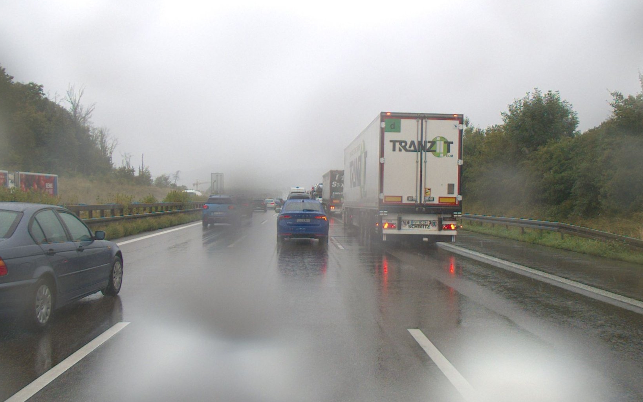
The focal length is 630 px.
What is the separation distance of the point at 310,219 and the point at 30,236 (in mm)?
14349

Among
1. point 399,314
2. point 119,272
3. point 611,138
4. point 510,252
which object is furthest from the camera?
point 611,138

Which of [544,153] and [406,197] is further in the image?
[544,153]

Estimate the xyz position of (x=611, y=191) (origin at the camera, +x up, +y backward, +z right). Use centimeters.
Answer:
(36, -2556, 1166)

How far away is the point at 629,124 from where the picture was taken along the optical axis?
2715 centimetres

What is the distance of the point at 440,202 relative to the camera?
64.0 feet

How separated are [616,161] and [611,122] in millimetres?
1561

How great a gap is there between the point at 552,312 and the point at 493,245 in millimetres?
10763

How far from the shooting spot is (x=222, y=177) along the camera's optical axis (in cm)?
6421

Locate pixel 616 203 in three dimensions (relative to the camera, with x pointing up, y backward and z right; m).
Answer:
(-0.09, -25.77, 11.92)

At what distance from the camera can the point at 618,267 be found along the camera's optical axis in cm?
1803

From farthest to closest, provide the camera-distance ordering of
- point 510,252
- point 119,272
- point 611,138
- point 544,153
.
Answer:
point 544,153, point 611,138, point 510,252, point 119,272

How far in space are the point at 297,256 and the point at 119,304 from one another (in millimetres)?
11339

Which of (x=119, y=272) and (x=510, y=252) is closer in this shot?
(x=119, y=272)

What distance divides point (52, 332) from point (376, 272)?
13.6 m

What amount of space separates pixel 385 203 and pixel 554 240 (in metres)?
6.99

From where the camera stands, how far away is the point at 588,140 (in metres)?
29.1

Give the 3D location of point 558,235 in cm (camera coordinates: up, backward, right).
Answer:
(-122, -2320, 864)

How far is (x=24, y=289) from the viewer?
6.40 m

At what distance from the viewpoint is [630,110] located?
85.4ft

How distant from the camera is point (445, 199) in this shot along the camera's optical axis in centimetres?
1951

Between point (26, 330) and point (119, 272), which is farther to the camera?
point (119, 272)

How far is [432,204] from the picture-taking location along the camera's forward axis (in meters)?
19.5
